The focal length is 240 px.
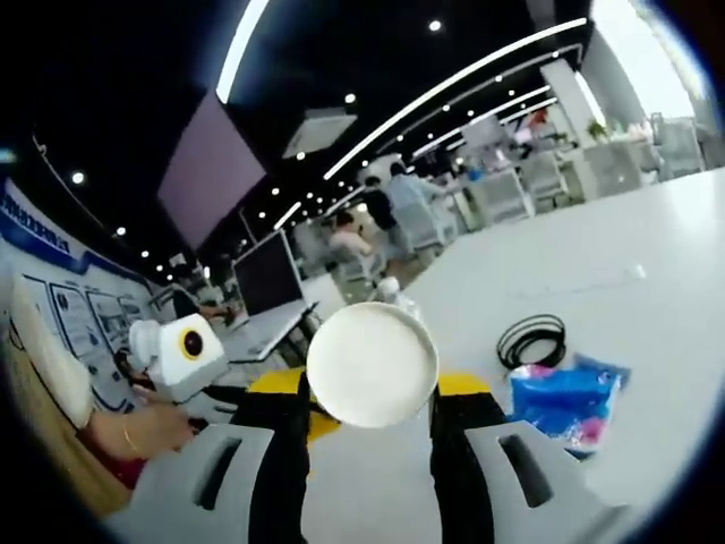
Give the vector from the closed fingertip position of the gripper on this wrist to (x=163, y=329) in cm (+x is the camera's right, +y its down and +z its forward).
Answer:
(-17.2, -0.7, 0.7)

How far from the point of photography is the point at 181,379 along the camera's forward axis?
0.132 meters

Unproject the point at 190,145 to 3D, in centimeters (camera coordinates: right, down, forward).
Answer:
(-56.8, -39.3, 54.6)

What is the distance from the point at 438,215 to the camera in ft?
8.442

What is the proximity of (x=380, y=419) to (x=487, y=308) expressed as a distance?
1.555 ft

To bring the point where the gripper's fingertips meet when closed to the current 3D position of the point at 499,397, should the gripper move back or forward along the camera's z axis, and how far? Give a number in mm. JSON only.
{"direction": "forward", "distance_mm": 129}

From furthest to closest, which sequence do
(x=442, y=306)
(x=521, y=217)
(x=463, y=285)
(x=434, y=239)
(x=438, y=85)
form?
(x=438, y=85)
(x=434, y=239)
(x=521, y=217)
(x=463, y=285)
(x=442, y=306)

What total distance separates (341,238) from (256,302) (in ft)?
6.444

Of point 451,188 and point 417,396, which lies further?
point 451,188

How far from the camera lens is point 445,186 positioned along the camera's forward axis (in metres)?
3.265

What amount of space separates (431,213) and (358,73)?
6.873 feet

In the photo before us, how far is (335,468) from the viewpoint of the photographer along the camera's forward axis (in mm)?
257

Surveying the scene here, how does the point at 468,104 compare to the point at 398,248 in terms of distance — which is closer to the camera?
the point at 398,248

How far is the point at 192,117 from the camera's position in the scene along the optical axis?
48.9 cm

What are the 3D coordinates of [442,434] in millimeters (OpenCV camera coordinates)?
(26, 58, 66)

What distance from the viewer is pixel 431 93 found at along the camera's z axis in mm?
3200

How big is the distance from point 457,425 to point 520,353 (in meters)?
0.327

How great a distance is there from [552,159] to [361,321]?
3022 millimetres

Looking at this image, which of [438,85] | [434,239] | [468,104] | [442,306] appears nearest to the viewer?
[442,306]

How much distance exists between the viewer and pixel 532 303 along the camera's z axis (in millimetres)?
392

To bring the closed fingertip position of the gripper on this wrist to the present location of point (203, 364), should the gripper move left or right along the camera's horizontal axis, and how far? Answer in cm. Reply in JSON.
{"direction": "left", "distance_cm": 15.2}

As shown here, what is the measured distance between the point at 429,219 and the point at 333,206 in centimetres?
313.9

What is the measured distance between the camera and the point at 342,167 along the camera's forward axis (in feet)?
16.511

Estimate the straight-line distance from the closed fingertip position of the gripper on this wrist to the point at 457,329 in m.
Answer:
0.390

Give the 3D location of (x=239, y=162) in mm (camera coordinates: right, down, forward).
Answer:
(-340, -280, 533)

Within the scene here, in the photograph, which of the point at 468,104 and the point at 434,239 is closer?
the point at 434,239

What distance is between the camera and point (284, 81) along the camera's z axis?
1.976 m
